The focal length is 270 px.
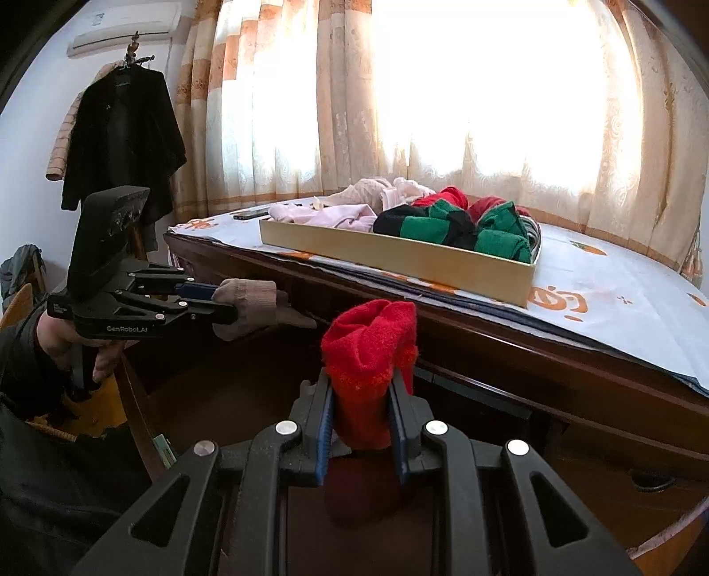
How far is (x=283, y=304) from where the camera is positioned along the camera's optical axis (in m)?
0.249

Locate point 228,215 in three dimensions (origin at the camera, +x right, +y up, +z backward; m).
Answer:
(-0.319, 0.223, -0.599)

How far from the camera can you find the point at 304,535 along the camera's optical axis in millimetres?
157

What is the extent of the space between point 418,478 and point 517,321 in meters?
0.124

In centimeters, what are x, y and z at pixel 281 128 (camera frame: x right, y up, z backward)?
(-28.2, 65.4, -82.6)

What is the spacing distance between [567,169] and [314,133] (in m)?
0.790

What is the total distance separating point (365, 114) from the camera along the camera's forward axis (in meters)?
0.668

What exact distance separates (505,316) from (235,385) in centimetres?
30.7

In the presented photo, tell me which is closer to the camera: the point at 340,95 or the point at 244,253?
the point at 244,253

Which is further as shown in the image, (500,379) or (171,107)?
(171,107)

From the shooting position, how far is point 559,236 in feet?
1.329

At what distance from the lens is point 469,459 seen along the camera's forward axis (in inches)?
2.45

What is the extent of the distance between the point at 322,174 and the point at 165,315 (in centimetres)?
85.7

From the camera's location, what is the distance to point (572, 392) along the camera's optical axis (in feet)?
0.402

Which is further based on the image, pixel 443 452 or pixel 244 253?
pixel 244 253

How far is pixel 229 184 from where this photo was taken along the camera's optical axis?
1.180 metres

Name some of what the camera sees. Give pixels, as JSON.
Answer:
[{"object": "counter", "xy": [621, 310]}]

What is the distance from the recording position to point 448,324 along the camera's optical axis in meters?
0.164
